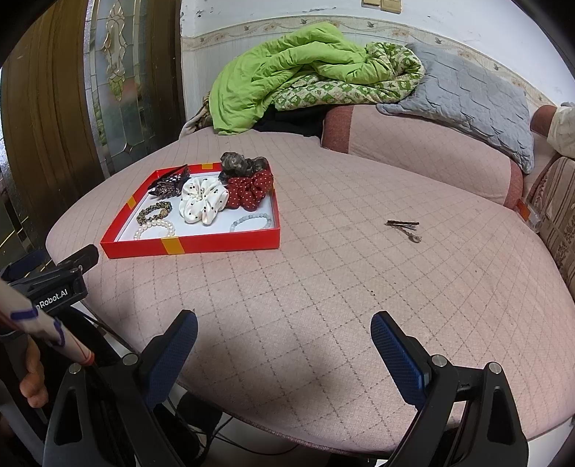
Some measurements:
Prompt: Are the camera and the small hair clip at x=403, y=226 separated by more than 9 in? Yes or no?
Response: yes

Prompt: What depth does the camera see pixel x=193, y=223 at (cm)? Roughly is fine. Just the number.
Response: 32

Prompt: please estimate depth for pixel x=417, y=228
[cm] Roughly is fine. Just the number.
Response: 36

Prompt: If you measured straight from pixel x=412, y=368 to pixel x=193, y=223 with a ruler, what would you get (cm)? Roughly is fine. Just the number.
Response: 32

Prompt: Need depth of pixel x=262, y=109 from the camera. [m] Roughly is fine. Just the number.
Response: 0.76

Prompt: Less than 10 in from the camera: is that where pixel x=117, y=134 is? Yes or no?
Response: no

